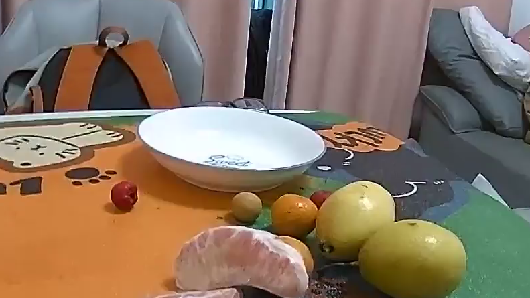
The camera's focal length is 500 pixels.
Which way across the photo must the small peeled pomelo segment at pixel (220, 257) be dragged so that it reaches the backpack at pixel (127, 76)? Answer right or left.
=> Left.
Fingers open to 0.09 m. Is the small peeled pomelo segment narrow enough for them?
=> Yep.
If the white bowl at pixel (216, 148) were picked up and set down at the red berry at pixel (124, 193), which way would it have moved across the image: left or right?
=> Left.
